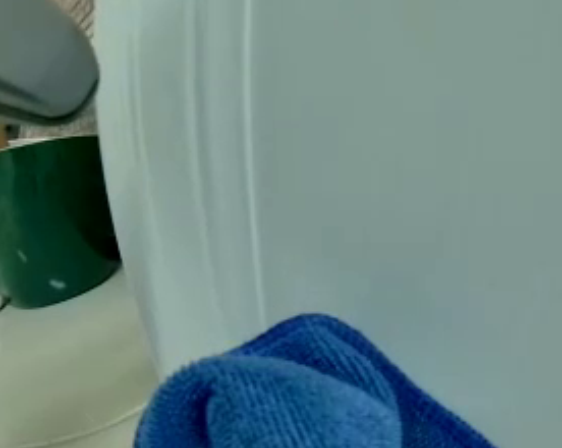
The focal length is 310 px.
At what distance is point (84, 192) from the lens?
984 millimetres

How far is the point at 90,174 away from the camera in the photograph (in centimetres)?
99.5

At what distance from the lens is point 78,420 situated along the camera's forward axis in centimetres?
47.9

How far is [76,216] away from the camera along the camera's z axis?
97.1 centimetres

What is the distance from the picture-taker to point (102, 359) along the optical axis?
669 mm

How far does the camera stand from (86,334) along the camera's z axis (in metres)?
0.790

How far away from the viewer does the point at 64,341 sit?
76.2cm

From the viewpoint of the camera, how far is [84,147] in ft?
3.111

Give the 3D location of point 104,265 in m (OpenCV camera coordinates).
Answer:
(-0.644, 0.122, 1.084)

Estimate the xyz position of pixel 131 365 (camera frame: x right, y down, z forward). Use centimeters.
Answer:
(-35.9, 30.3, 64.2)

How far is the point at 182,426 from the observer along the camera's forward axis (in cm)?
7.7
